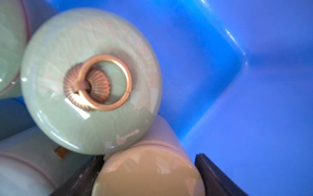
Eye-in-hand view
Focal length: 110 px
> Could you tell me how far to the left or right the pale green canister near (91,81) is from the fingers? Answer in a sentence.
In the left-right direction, the pale green canister near (91,81) is displaced from the claw by 3 cm to the left.
